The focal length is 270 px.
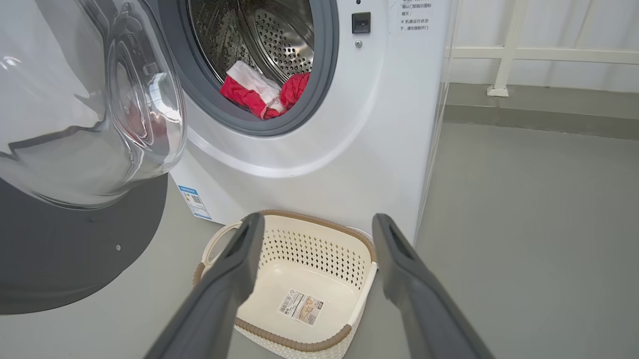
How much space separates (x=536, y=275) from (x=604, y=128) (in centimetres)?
62.4

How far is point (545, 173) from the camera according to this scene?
0.729 m

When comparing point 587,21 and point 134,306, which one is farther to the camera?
point 587,21

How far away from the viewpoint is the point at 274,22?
0.632m

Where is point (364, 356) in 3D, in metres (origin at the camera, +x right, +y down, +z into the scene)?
(0.072, 0.288, 0.444)

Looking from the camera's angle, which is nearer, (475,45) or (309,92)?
(309,92)

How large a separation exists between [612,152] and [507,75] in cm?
36.4

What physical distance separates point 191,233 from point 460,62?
106.9 centimetres

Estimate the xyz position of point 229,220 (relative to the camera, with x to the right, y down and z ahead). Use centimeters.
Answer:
(-23.2, 10.6, 68.6)

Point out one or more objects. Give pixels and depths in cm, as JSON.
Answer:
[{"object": "washing machine", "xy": [343, 116], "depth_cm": 39.3}, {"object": "cream basket", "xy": [331, 238], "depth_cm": 51.8}]

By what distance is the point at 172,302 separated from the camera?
1.824ft

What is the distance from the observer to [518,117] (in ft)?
2.921

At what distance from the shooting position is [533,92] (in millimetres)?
970

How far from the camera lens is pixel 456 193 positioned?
2.346 ft

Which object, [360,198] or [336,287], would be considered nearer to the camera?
[360,198]

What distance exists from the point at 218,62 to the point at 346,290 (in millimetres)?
518

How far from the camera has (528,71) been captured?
0.991m

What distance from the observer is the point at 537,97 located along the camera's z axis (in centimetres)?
93.7
